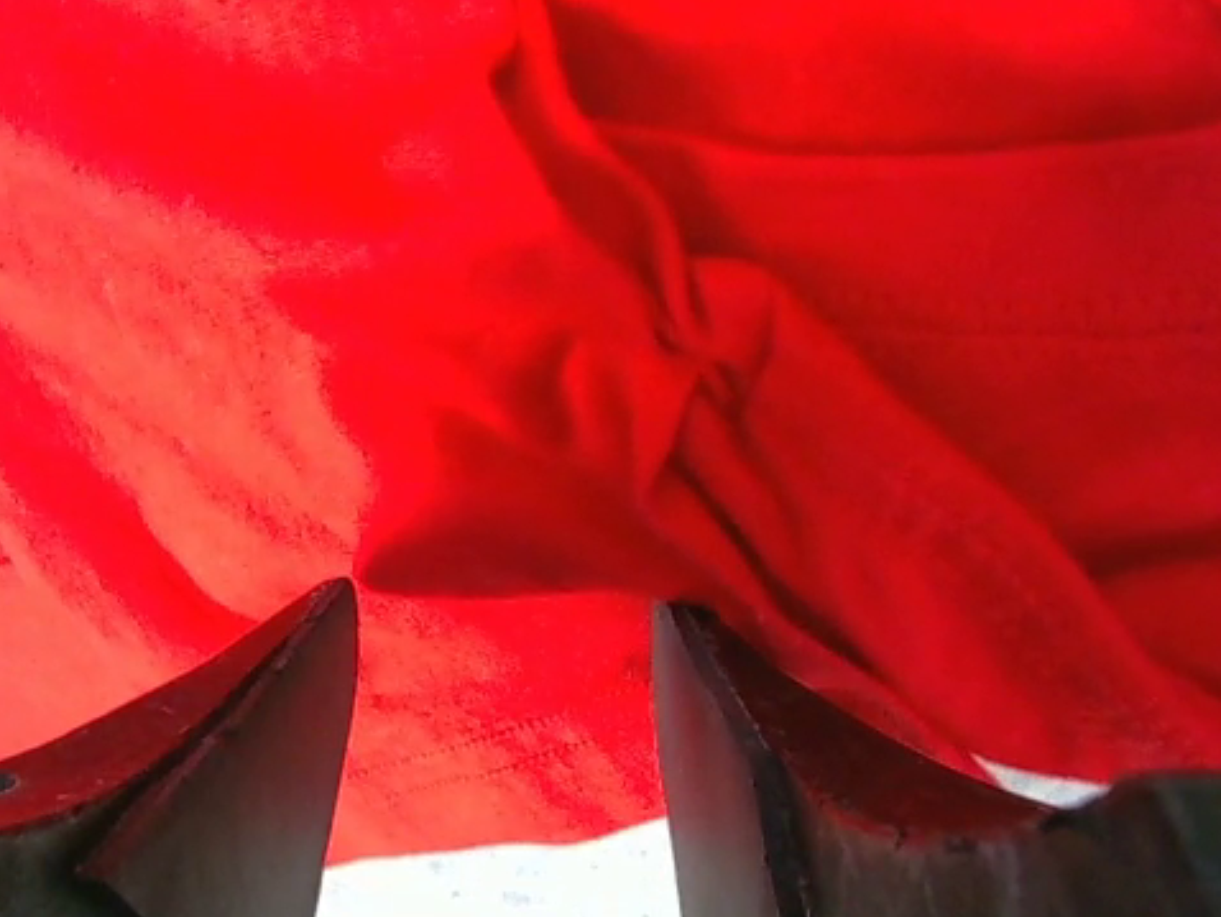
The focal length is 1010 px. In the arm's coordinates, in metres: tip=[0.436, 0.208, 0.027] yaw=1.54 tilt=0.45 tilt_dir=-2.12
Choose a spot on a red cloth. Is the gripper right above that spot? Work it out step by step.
Red cloth: at (813, 254)
Where the gripper would land: (509, 588)
Offset right in the image ~ 0.034 m
Offset up in the image ~ 0.054 m
Image right, in the arm's axes = (cos(yaw), sin(yaw)) = (cos(1.54), sin(1.54)) = (0.031, 1.000)
Image up, in the arm's axes = (-sin(yaw), cos(yaw)) = (-1.000, 0.031)
Move = offset right * image right + offset up * image up = 0.034 * (0.031, 1.000) + 0.054 * (-1.000, 0.031) = (-0.053, 0.036) m
New position = tip + move = (0.436, 0.208) + (-0.053, 0.036) = (0.383, 0.244) m
Length of the move = sqrt((-0.053)**2 + 0.036**2) = 0.064 m
Lined up (within 0.02 m)? 0.064 >= 0.02, so no
